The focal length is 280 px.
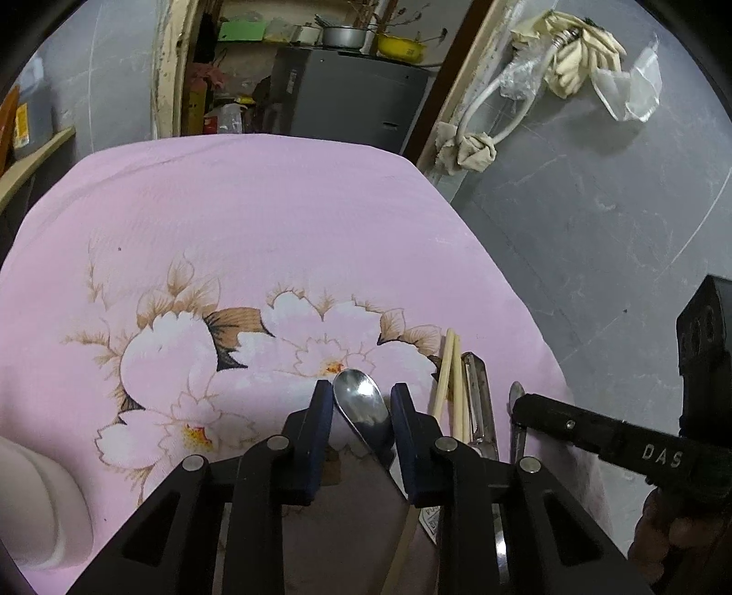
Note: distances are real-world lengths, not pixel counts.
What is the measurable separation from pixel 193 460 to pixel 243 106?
1.67 meters

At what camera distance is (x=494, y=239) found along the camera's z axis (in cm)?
71.0

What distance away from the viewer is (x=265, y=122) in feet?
3.52

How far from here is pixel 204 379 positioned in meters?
0.11

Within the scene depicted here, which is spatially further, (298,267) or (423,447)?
(298,267)

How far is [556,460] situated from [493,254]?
0.70m

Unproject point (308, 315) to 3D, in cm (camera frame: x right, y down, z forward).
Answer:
(-2.8, -0.2, 14.7)

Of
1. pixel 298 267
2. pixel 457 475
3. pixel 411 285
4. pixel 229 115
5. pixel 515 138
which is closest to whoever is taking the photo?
pixel 457 475

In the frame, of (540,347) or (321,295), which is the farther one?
(540,347)

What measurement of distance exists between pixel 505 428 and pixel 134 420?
19.1 cm

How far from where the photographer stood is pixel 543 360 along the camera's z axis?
0.619ft

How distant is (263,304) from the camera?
5.52 inches

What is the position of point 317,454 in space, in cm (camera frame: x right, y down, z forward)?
(-1.3, 4.1, 7.8)

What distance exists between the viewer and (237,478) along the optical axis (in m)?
0.06

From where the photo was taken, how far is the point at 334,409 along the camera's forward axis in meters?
0.12

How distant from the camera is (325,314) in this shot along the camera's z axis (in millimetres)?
150

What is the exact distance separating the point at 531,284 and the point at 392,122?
80.1 cm

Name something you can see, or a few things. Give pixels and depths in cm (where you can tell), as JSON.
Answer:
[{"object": "metal peeler", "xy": [478, 397], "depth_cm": 14.2}, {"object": "yellow bowl", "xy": [401, 46]}, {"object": "metal spoon", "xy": [362, 405], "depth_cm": 12.2}, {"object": "pink flowered cloth", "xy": [274, 219], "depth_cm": 18.3}, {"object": "metal pan", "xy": [343, 35]}, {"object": "grey cabinet", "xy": [348, 91], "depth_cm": 73.3}]
